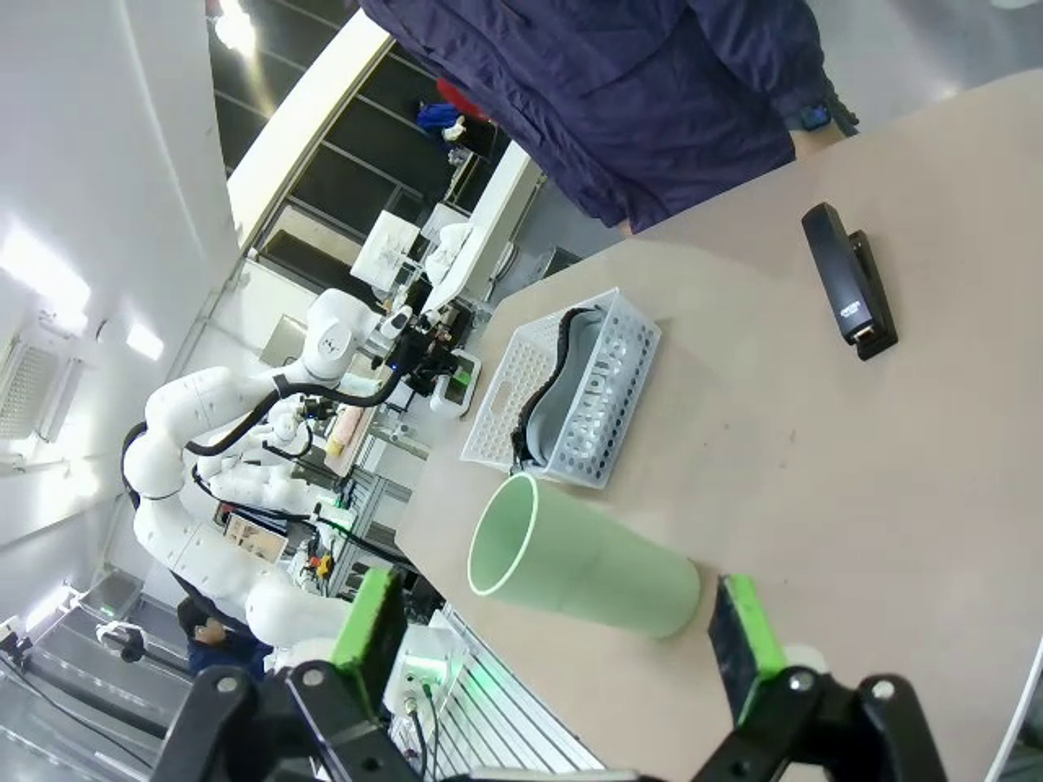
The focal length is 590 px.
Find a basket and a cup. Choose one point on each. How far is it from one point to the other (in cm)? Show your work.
Basket: at (595, 383), depth ≈ 60.1 cm
Cup: at (587, 571), depth ≈ 36.9 cm
Difference in the image plane ≈ 13.3 cm
Depth difference = 60.1 - 36.9 = 23.2 cm
Straight-line distance = √(difference in the image plane² + depth difference²) = √(13.3² + 23.2²) = 26.7 cm
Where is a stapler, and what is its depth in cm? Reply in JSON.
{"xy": [848, 282], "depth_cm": 35.5}
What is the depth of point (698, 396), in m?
0.530
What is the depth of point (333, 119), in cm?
542.8
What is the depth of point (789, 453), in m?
0.399
